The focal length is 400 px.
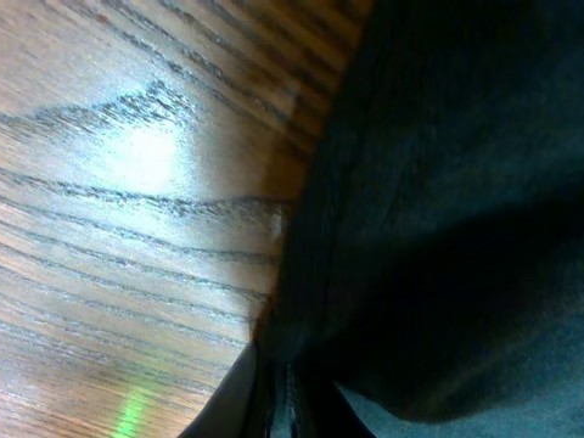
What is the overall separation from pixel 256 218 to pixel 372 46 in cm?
3.4

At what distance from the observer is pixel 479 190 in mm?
65

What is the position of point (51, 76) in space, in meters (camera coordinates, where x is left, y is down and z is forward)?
(0.035, -0.021, 0.057)

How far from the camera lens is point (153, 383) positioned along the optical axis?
109 millimetres

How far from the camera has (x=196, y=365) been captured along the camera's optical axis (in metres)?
0.102

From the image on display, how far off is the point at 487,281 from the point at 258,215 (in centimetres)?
4.6

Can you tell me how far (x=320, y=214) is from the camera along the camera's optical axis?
0.229ft

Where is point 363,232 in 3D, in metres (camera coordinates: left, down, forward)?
(-0.013, 0.003, 0.072)

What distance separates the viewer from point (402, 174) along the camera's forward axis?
0.210ft

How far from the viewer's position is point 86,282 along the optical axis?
8.4 centimetres

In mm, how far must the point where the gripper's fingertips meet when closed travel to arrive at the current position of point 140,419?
61

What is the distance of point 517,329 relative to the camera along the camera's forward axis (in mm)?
80

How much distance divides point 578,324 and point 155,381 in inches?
4.02

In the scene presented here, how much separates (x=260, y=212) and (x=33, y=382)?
0.097 meters

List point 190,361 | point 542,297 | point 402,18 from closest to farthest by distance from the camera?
point 402,18 < point 542,297 < point 190,361

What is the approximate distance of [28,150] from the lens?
6.5cm

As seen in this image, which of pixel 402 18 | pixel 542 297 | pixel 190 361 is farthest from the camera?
pixel 190 361

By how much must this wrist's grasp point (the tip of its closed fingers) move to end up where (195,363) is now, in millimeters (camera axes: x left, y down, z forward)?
(22, 3, 6)

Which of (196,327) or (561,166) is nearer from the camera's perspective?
(561,166)

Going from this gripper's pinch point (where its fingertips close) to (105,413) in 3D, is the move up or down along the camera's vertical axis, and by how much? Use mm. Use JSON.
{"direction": "down", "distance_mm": 27}

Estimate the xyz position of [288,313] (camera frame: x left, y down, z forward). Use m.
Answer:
(0.001, 0.020, 0.085)

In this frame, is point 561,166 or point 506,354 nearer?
point 561,166

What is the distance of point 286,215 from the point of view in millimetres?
70

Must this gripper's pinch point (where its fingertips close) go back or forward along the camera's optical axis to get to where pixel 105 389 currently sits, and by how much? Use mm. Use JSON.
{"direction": "forward", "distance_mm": 18}

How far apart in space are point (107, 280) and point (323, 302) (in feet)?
0.151

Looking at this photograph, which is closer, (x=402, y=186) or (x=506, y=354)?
(x=402, y=186)
